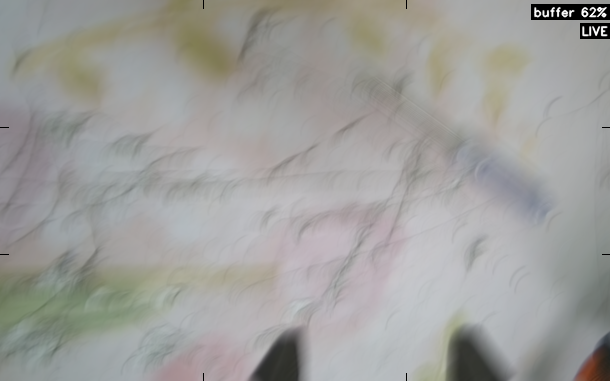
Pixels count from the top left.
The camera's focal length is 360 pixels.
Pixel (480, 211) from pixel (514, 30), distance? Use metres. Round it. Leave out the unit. 0.10
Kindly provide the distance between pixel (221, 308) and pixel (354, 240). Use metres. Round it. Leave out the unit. 0.07
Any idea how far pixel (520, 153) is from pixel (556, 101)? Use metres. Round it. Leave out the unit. 0.04
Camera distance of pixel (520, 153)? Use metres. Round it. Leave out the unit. 0.20
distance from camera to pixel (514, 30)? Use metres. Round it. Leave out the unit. 0.19
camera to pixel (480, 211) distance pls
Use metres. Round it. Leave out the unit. 0.21
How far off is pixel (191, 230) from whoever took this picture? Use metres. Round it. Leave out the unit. 0.19
